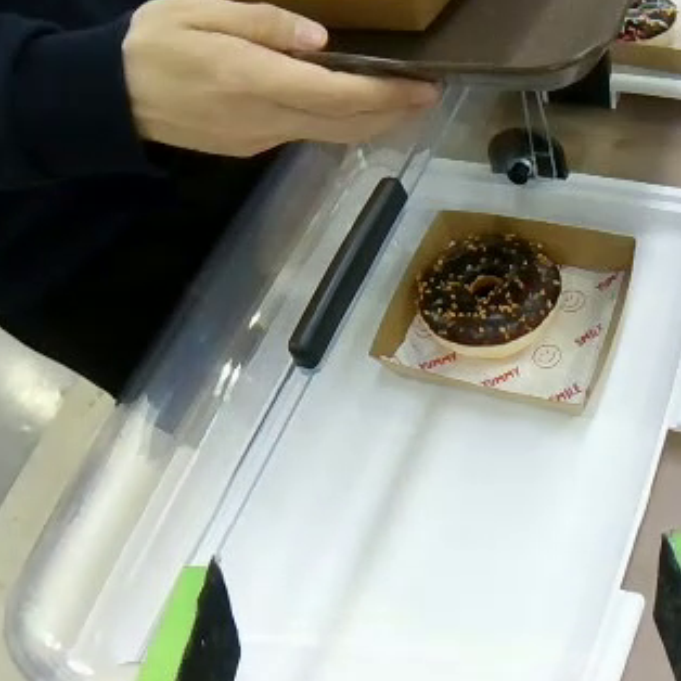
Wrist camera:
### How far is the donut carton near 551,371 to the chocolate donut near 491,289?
Around 0.065 m

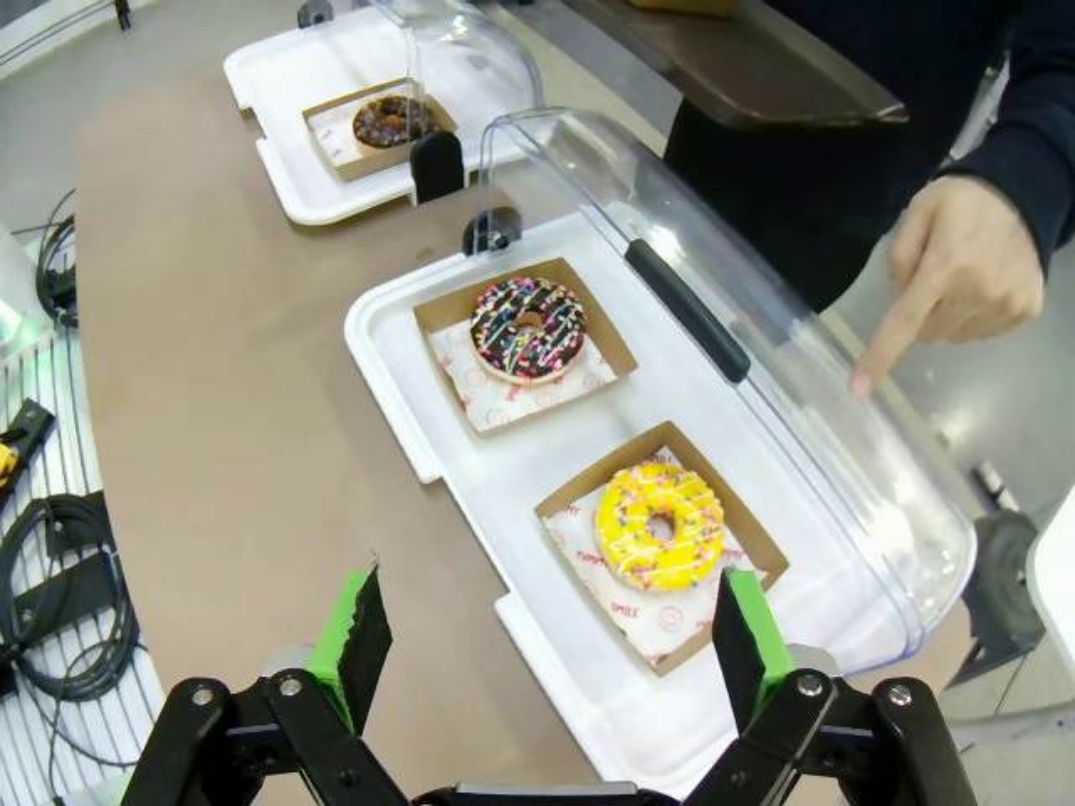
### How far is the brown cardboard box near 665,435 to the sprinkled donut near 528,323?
Around 0.142 m

